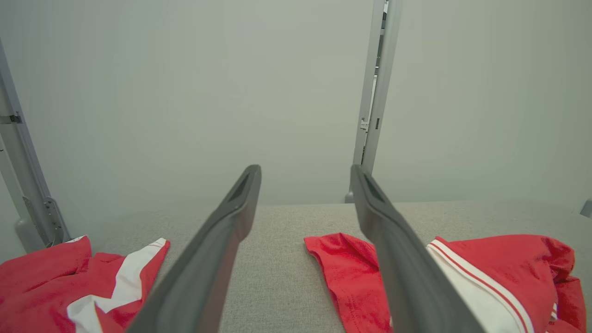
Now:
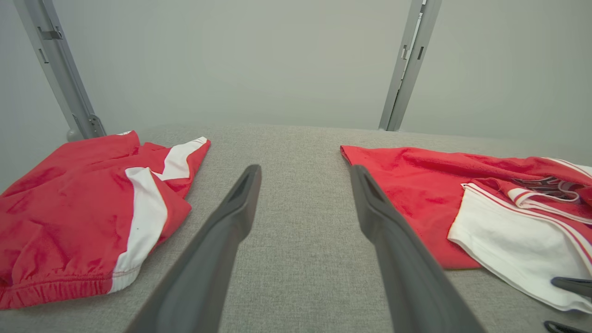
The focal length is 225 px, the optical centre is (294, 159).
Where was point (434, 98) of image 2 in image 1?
[395, 161]
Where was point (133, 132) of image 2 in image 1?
[85, 238]
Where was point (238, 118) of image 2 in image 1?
[207, 192]
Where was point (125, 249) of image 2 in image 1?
out of view
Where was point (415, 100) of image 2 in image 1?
[378, 164]
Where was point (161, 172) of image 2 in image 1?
[110, 295]
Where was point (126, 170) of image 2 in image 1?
[69, 307]
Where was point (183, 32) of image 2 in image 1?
[151, 115]
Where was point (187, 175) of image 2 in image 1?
[139, 295]
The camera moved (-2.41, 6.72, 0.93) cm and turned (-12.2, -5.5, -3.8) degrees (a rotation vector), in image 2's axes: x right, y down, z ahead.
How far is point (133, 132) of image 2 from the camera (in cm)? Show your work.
Same point in image 1: (85, 238)
Lens distortion: too large to triangulate
Depth by eye ≈ 35.5 cm
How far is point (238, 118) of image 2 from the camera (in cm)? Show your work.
Same point in image 1: (207, 192)
Lens distortion: small
Without the rotation = (207, 192) rotated by (12.2, 5.5, 3.8) degrees = (231, 139)
Parallax in y = 139 - 118 = 21 px
Pixels from centre = 139 - 159 = -20 px
Depth = (focal length × move down - pixels from centre × move ahead) / parallax = (225 × 6.72 - (-20) × 0.93) / 21 = (1512 - (-18.6)) / 21 = 1530.6 / 21 = 72.9 cm
